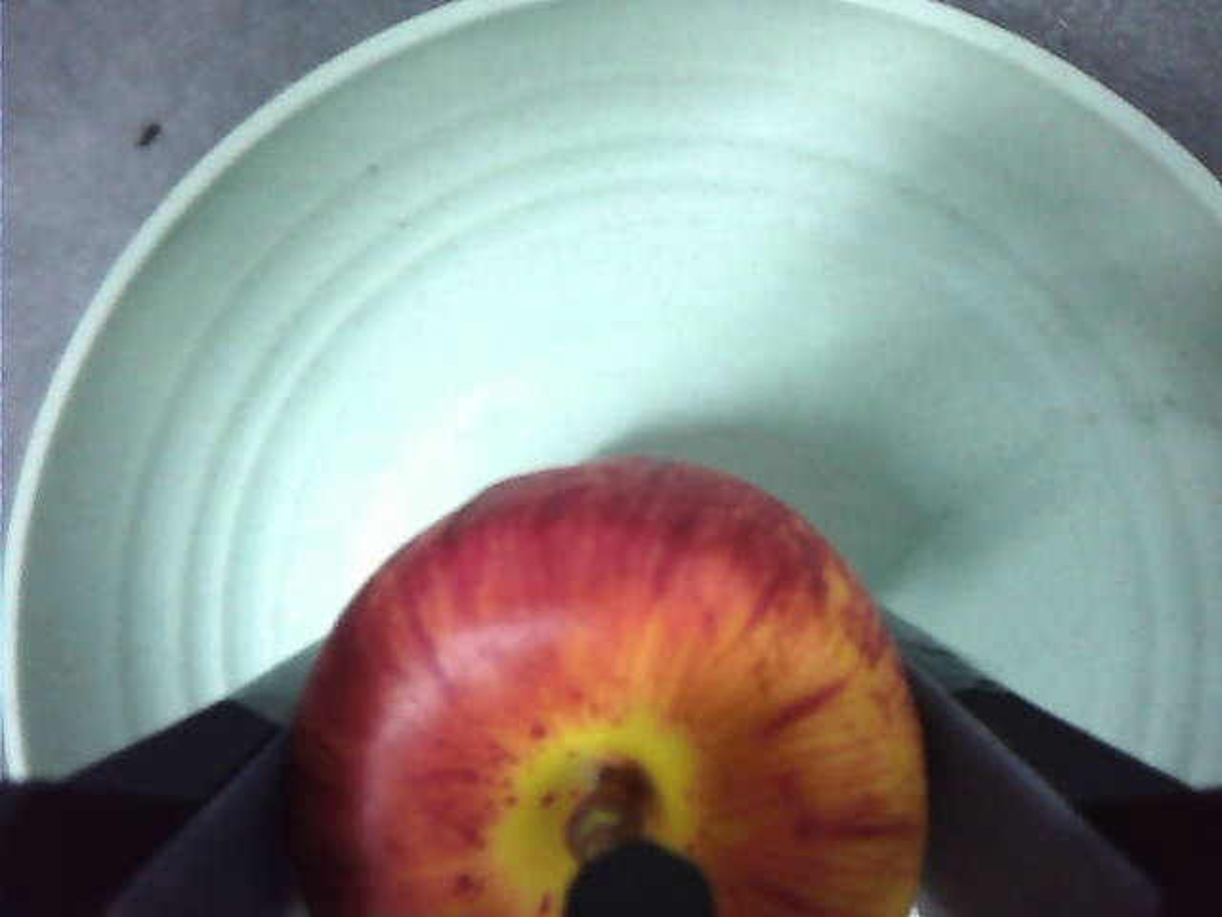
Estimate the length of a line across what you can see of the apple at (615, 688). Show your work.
Actual size ≈ 6.1 cm
Opposite edges: (308, 688), (905, 688)
Apparent size = 905 − 308 = 597 px
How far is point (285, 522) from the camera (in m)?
0.14
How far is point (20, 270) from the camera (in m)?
0.15
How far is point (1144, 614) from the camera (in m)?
0.14
